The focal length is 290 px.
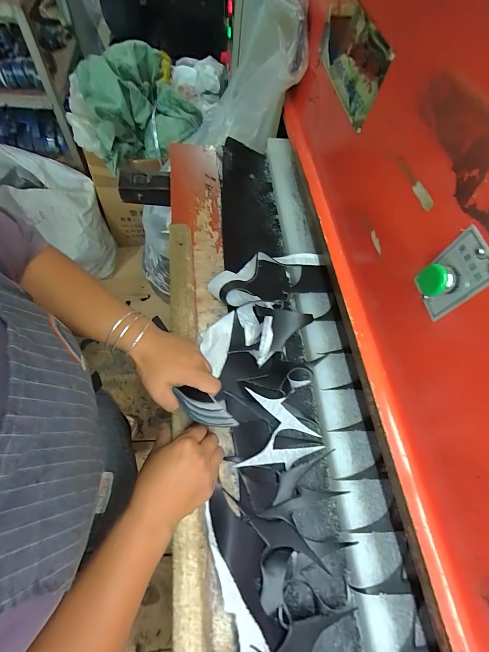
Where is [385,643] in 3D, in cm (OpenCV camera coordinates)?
(16.6, 37.4, 34.5)

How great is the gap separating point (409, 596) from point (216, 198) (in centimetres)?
73.2

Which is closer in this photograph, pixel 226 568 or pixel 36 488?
pixel 36 488

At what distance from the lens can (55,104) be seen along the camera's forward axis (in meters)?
1.113

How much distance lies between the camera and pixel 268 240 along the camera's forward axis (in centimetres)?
66.0

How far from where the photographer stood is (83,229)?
1.418 m

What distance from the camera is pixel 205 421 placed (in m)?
0.355

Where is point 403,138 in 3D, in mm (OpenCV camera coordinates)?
(329, -388, 607)

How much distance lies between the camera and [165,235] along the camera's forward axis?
1013 mm

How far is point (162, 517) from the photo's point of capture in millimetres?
304

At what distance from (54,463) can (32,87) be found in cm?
144.4

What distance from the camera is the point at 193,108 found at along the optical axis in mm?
1176

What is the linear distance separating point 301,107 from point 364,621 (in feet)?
3.051

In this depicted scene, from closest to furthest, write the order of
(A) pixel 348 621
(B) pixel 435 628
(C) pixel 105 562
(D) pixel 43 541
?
(D) pixel 43 541
(C) pixel 105 562
(B) pixel 435 628
(A) pixel 348 621

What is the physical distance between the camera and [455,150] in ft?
1.004

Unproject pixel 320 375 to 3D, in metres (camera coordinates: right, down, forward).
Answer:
(0.126, 0.083, 0.487)

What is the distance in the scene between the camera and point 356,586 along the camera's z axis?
36.8cm

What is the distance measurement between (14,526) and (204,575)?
25.5 cm

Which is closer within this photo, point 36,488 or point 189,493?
point 36,488

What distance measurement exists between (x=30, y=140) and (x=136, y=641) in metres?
1.972

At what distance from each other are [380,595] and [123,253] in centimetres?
176.9

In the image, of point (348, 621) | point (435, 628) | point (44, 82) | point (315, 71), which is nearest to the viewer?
point (435, 628)

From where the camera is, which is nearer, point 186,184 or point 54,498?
point 54,498
